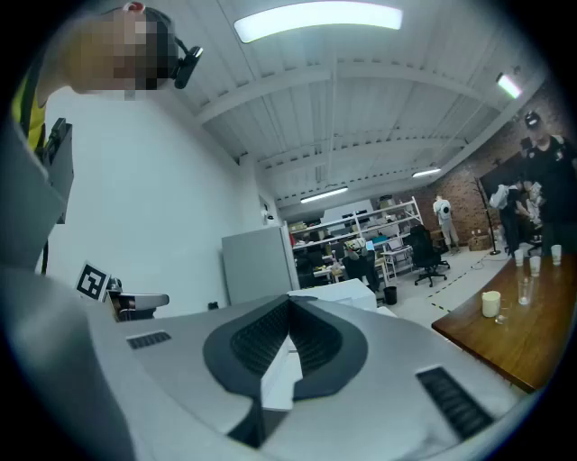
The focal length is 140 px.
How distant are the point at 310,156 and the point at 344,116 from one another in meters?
0.919

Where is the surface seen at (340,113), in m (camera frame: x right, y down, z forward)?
(0.695, -1.584, 1.490)

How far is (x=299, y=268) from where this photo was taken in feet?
8.483

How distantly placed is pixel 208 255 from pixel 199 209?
0.383 m

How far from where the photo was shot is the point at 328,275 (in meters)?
2.774

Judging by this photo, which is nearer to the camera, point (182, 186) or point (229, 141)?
point (182, 186)

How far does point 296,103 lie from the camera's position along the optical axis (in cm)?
129.8

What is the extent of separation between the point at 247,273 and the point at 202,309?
41.3 cm

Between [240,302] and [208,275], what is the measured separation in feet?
1.026

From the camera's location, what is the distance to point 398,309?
1.603 meters

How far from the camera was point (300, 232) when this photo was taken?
387.4cm

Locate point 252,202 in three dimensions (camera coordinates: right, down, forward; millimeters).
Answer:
(-494, -350, 1764)

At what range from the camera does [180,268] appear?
2.297 feet

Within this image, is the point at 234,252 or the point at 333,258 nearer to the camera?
the point at 234,252

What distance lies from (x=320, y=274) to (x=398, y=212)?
3.180m

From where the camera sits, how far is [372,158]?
8.665ft

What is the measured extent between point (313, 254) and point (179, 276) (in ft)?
9.096

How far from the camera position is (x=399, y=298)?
1.873 metres

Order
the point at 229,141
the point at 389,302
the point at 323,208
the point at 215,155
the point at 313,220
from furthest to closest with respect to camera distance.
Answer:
the point at 313,220 > the point at 323,208 > the point at 389,302 > the point at 229,141 > the point at 215,155

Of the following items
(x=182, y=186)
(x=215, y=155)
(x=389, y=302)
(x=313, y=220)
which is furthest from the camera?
(x=313, y=220)

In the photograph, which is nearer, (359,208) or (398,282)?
(398,282)

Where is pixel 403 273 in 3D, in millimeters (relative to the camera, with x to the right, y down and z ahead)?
(2961, 1177, 2856)

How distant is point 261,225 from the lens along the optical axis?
66.91 inches
